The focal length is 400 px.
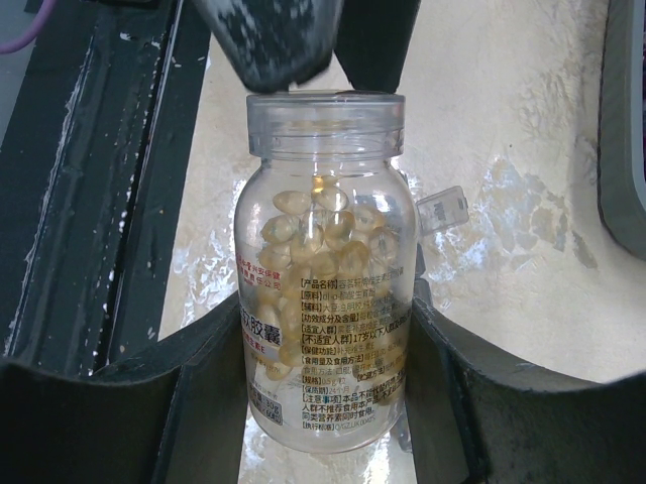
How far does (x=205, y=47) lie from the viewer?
14.24 inches

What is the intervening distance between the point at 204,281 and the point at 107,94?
189mm

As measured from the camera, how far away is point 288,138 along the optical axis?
0.297ft

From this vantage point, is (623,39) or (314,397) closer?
(314,397)

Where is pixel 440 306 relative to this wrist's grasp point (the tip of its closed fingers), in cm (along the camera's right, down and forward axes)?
(8.5, 2.6, 15.4)

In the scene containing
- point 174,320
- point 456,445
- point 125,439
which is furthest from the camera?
point 174,320

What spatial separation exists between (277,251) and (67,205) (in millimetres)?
294

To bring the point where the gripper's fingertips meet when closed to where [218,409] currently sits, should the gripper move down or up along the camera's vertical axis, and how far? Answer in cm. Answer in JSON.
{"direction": "down", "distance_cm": 2.0}

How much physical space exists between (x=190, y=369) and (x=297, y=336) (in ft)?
0.098

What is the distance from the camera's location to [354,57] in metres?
0.129

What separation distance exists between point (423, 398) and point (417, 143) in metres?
0.272

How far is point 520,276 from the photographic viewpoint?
31.1cm

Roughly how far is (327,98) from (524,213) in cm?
28.7

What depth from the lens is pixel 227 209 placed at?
12.59 inches

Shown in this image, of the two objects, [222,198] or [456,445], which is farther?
[222,198]

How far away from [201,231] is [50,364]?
0.464 feet

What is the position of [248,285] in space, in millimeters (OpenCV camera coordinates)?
(-21, 10, 103)

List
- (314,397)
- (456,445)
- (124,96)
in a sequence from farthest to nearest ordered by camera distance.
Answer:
(124,96) > (314,397) > (456,445)

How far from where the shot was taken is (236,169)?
329 millimetres

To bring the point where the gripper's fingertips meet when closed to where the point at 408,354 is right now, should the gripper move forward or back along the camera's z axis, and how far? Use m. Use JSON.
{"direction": "back", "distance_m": 0.028}

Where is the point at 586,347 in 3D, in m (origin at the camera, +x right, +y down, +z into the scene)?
(0.194, 0.075, 0.298)

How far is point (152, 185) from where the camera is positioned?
32.8 cm

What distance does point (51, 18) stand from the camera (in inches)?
13.98

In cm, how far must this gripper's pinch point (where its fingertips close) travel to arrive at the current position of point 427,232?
16.6

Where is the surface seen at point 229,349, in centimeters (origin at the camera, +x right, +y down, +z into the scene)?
(-2.6, 2.6, 10.1)

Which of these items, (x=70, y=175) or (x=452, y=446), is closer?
(x=452, y=446)

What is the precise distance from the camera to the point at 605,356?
0.297 metres
